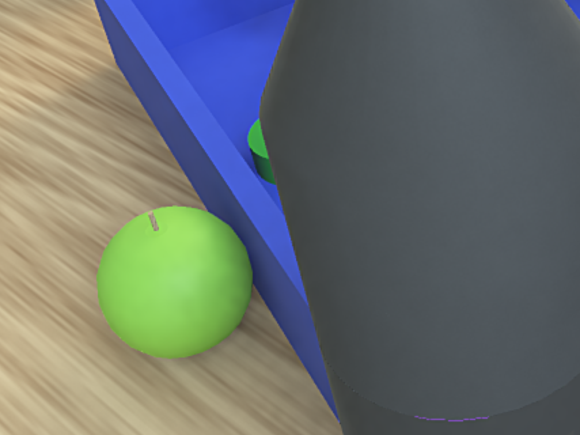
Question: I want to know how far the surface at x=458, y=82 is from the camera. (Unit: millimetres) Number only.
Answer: 245

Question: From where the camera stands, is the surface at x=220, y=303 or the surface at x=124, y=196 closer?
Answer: surface at x=220, y=303

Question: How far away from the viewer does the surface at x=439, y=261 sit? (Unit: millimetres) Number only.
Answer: 264

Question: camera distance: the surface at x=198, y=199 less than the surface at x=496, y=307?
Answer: no

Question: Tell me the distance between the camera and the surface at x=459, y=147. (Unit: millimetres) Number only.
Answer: 248

